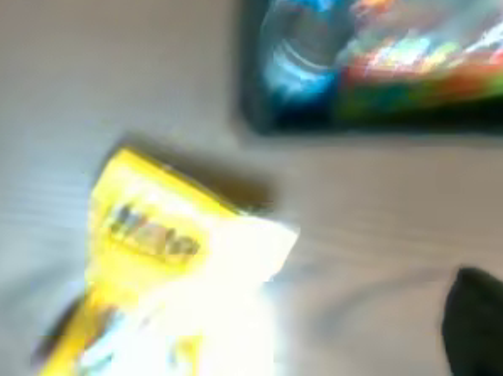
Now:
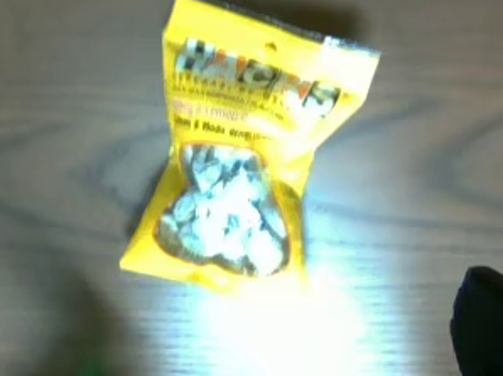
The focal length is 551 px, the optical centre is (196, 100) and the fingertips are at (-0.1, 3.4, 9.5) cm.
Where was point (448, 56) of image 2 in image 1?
[346, 229]
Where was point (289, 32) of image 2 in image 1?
[213, 199]
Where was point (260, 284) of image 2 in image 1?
out of view
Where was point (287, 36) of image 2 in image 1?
[211, 202]
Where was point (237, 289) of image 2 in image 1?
out of view
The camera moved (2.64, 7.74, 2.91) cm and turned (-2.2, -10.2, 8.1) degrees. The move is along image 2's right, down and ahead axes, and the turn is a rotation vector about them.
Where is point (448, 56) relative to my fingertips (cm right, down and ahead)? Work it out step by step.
In image 1: (346, 229)
Lens distortion: small
With the camera's turn undone = (346, 229) rotated by (2.2, 10.2, -8.1) degrees = (473, 184)
Parallax in y = 184 − 56 = 128 px
Pixels from centre = 184 − 100 = 84 px
Depth = (focal length × move down − pixels from centre × move ahead) / parallax = (551 × 7.74 − 84 × 2.91) / 128 = (4264.74 − 244.44) / 128 = 4020.3 / 128 = 31.4 cm
Right of the camera = (x − centre x) × depth / focal length = (448 − 196) × 31.4 / 551 = 14.4 cm
Down from the camera = (y − centre y) × depth / focal length = (56 − 100) × 31.4 / 551 = -2.5 cm
From the fingertips = (right, down, depth) − fingertips = (14.4, -2.5, 31.4) − (-0.1, 3.4, 9.5) = (14.5, -5.9, 21.9) cm
Is that point where the fingertips would close? no
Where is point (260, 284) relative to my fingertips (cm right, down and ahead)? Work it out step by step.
In image 1: out of view, so can't triangulate
Depth by eye ≈ 30.2 cm
Right of the camera = (x − centre x) × depth / focal length = (260 − 196) × 30.2 / 551 = 3.5 cm
Down from the camera = (y − centre y) × depth / focal length = (284 − 100) × 30.2 / 551 = 10.1 cm
From the fingertips = (right, down, depth) − fingertips = (3.5, 10.1, 30.2) − (-0.1, 3.4, 9.5) = (3.6, 6.7, 20.7) cm
Is that point where the fingertips would close? no
